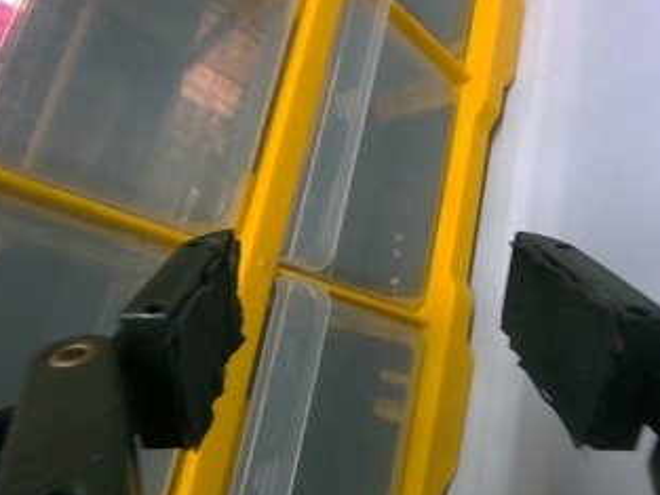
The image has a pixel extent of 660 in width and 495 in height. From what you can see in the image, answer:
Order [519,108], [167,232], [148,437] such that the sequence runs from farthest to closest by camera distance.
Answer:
[519,108] → [167,232] → [148,437]

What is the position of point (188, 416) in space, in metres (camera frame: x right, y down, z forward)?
(-0.022, 0.026, 0.070)

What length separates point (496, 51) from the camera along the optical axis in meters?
0.22

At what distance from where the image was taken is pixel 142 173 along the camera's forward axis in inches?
4.92

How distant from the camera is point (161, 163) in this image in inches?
5.05

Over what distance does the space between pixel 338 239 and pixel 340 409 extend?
0.06m

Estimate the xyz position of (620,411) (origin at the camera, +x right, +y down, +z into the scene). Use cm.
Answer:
(4.7, 2.7, 7.4)

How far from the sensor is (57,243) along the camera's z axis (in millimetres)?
111

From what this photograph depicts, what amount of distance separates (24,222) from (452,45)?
19.5 centimetres

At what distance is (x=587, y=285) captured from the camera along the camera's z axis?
0.08 metres

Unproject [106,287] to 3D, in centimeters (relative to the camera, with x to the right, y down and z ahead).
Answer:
(-5.8, 1.0, 11.8)

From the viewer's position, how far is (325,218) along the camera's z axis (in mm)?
152

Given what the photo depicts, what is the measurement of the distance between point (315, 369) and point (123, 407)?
92 mm

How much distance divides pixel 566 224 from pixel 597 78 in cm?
6.8

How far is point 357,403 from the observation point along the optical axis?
6.61 inches

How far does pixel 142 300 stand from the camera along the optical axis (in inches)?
2.76

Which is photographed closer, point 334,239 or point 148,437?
point 148,437

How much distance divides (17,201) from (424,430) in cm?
15.9

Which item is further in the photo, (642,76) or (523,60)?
(523,60)

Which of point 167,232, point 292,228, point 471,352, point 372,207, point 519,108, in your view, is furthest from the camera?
point 519,108

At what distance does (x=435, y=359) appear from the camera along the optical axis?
0.19 meters

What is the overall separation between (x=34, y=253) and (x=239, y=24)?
0.300 ft

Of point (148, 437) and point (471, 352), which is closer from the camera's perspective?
point (148, 437)
